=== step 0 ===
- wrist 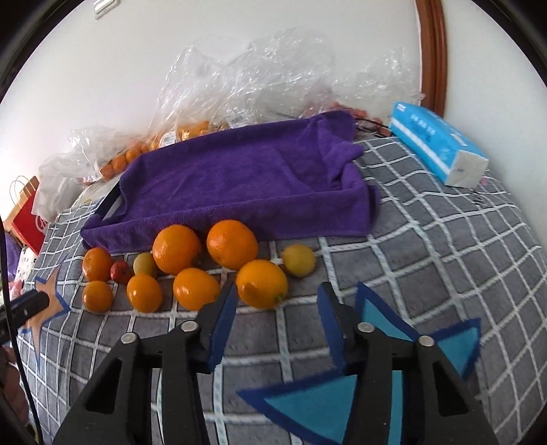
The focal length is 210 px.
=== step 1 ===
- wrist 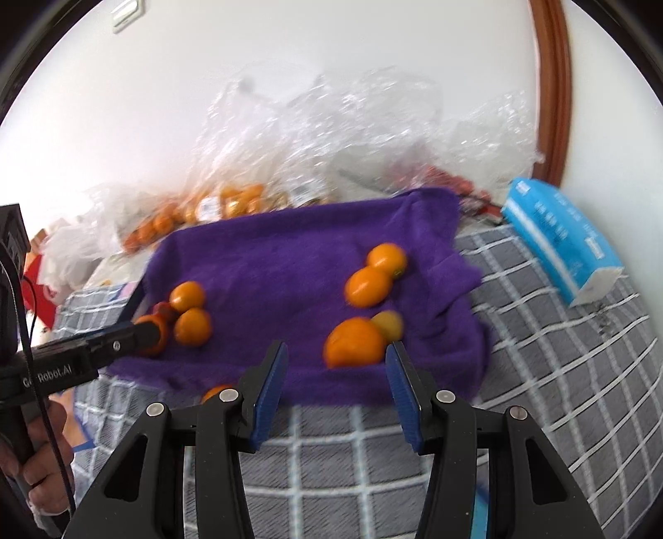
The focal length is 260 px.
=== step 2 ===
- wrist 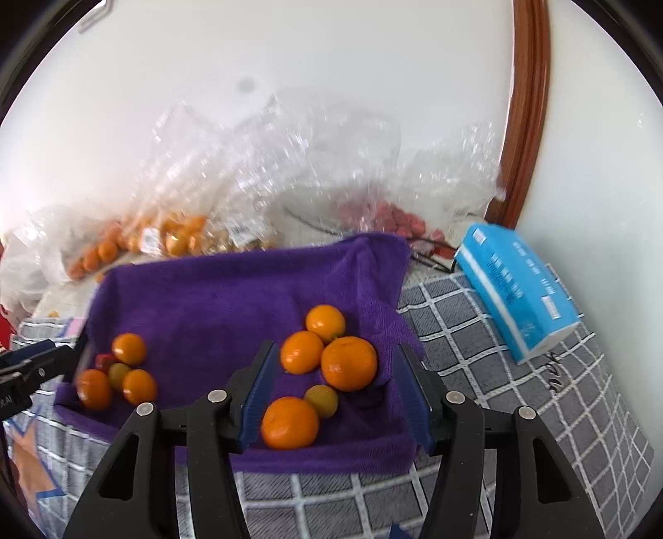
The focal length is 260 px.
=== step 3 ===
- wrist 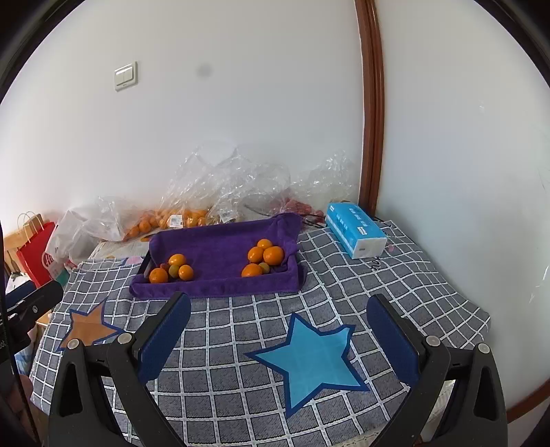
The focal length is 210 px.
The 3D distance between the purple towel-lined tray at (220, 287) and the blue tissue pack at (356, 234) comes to 0.285 m.
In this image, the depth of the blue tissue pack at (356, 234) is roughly 0.416 m.
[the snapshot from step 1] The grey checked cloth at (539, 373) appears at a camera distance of 0.136 m.
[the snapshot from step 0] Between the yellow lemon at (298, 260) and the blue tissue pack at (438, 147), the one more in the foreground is the yellow lemon.
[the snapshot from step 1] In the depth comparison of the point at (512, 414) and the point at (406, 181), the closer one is the point at (512, 414).
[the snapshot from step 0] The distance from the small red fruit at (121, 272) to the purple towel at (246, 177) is 0.179 m.
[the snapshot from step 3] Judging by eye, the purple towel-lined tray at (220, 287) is 0.358 m from the camera.
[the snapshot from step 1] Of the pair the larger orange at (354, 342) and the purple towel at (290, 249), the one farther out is the purple towel.
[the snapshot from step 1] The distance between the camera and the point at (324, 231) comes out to 0.293 m.
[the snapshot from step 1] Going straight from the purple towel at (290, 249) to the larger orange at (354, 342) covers 0.161 m.
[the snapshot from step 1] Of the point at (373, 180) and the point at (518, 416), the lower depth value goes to the point at (518, 416).
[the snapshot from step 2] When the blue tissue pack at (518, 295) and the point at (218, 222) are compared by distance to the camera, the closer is the blue tissue pack at (518, 295).
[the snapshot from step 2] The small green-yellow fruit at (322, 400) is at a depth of 0.165 m.
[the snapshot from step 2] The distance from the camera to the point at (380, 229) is 0.311 m.
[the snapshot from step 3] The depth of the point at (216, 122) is 0.545 m.
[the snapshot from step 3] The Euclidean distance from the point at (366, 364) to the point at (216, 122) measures 0.673 m.
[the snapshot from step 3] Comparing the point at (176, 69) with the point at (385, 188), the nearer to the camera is the point at (176, 69).
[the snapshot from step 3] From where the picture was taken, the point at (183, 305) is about 0.096 m away.
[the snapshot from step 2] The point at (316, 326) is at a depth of 0.209 m.
